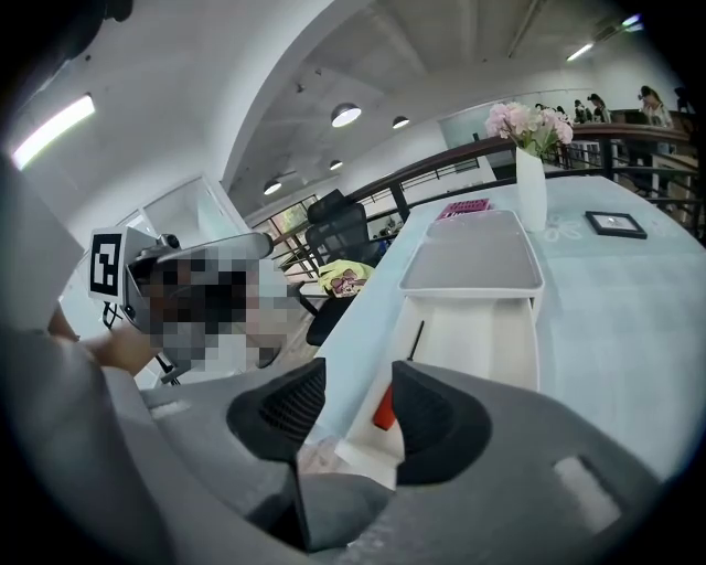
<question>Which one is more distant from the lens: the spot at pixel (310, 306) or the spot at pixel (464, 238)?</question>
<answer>The spot at pixel (310, 306), it's more distant.</answer>
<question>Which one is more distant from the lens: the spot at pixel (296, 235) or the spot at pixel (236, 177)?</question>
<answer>The spot at pixel (236, 177), it's more distant.</answer>
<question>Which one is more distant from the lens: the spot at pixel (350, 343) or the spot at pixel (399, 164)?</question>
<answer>The spot at pixel (399, 164), it's more distant.</answer>
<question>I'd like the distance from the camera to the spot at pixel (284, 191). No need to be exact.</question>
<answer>Roughly 457 cm.</answer>
